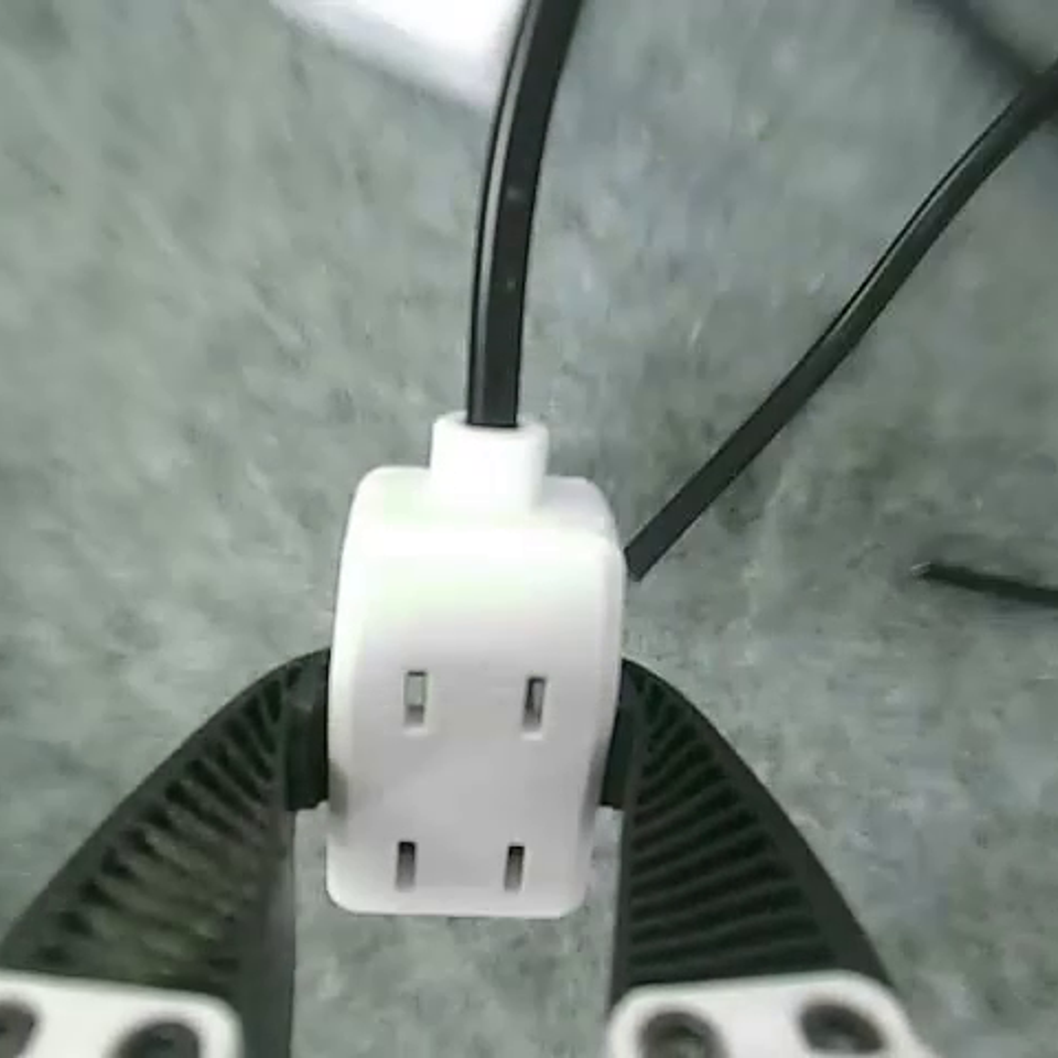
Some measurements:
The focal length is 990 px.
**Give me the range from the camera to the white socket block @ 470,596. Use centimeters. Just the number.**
11.0

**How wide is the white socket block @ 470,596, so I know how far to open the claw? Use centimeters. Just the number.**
3.3

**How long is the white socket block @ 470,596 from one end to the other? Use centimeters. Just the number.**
5.9

